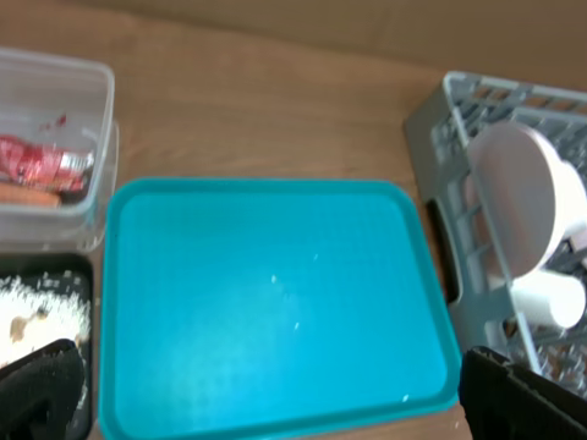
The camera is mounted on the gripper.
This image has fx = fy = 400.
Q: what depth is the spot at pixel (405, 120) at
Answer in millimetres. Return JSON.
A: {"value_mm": 679}
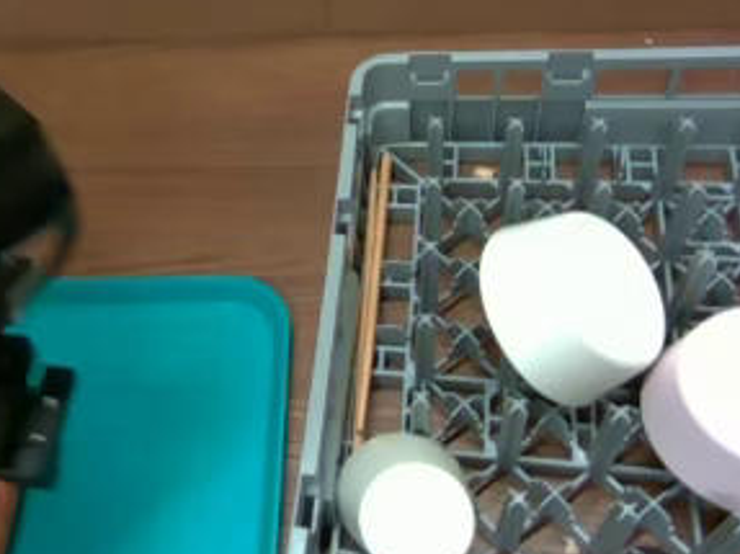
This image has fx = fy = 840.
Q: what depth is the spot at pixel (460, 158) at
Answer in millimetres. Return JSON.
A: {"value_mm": 684}
